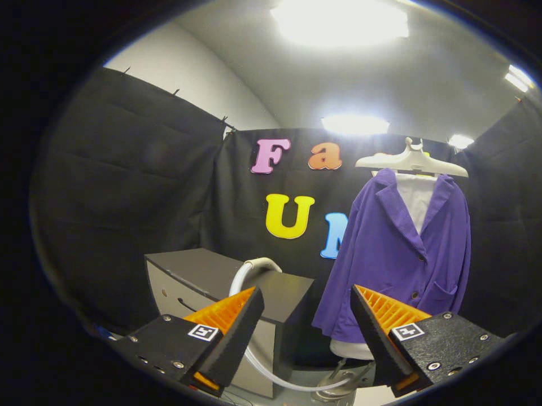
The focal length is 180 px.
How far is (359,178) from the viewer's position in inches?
40.77

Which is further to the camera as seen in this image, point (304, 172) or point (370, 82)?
point (370, 82)

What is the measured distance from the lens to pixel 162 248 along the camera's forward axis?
3.358 ft

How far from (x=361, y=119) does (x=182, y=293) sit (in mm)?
2949

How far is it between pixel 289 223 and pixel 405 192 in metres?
0.76

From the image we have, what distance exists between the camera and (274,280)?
0.55m

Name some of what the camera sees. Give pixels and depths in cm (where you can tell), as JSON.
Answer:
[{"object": "white shirt", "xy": [416, 201], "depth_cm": 40.2}, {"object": "cream hanger", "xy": [412, 162]}, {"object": "purple jacket", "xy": [400, 254], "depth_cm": 37.8}, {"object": "white curved hose", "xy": [236, 283], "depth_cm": 42.5}, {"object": "dark-topped box cabinet", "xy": [211, 279], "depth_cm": 47.9}]

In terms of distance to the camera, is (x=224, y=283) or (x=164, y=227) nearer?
(x=224, y=283)

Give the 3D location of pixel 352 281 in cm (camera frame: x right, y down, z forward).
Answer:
(20.9, 24.1, 41.7)

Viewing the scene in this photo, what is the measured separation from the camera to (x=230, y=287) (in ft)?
1.46

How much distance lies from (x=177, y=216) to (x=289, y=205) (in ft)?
2.49

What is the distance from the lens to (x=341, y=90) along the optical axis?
5.854ft

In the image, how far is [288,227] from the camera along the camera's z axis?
43.70 inches

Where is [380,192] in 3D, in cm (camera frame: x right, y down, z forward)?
(29.1, -3.7, 43.3)

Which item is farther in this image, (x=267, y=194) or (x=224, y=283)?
(x=267, y=194)

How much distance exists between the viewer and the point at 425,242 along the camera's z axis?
34.7cm

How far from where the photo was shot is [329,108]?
2230 mm

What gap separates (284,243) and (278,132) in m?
0.94
